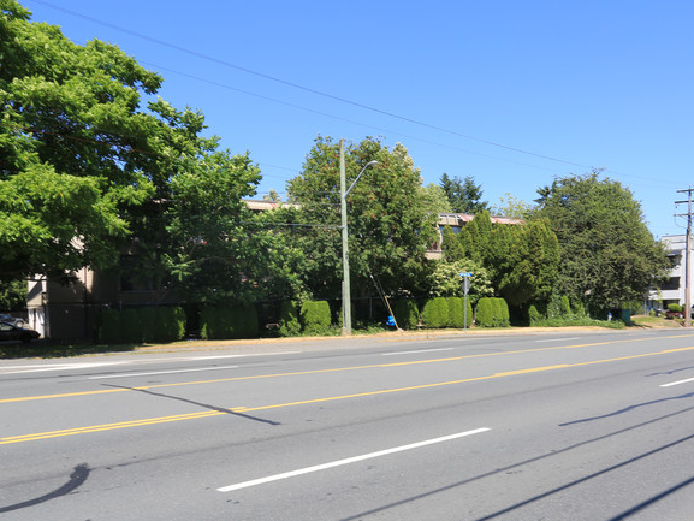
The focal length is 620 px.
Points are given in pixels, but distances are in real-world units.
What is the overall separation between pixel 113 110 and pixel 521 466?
18266 mm

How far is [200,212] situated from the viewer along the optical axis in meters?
25.0

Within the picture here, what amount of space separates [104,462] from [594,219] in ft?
144

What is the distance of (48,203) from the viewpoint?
1766cm

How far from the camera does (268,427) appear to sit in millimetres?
7874

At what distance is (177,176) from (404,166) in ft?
44.0

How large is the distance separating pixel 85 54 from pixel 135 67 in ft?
7.62

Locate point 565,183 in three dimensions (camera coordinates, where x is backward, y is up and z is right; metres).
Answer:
(-49.75, 6.29, 17.87)

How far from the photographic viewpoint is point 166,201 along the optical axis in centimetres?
2586

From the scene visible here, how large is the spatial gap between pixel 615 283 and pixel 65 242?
35807 mm

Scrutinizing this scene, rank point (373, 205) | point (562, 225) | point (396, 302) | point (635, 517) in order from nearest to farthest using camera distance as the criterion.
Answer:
point (635, 517) → point (373, 205) → point (396, 302) → point (562, 225)

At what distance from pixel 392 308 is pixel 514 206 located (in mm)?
47991

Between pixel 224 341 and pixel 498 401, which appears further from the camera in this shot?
pixel 224 341

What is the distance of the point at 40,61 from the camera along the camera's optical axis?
66.7ft

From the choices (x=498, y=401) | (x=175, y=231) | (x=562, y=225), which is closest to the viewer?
(x=498, y=401)

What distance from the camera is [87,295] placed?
32.5 metres

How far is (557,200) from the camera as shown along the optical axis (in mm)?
48650

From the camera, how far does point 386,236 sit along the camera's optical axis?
100 feet

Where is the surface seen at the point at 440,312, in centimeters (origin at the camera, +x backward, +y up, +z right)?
(-3540, -299, 542)

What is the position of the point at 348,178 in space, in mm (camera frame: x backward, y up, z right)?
(-31025, 4125, 65)

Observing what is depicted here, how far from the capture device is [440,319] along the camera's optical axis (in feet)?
116

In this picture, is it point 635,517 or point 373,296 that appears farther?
point 373,296

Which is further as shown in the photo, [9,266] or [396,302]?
[396,302]
